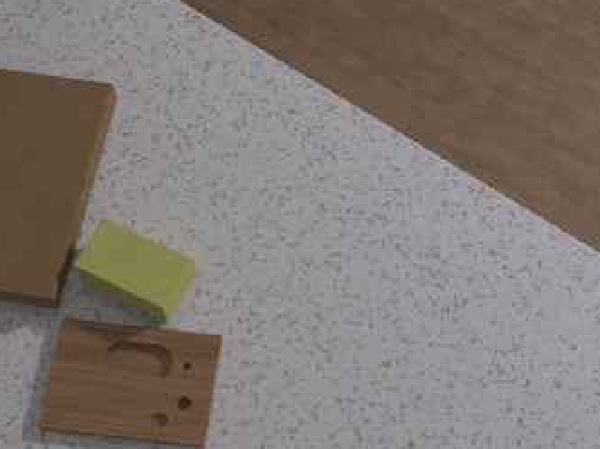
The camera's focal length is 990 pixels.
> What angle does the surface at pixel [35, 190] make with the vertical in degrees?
90°.
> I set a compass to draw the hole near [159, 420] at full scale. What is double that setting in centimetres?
1.3 cm.
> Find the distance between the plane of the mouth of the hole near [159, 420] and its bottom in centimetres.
0.4 cm.
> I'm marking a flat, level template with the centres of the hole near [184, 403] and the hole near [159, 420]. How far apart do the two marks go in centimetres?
2.4 cm.
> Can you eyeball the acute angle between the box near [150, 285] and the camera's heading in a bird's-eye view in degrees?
63°.
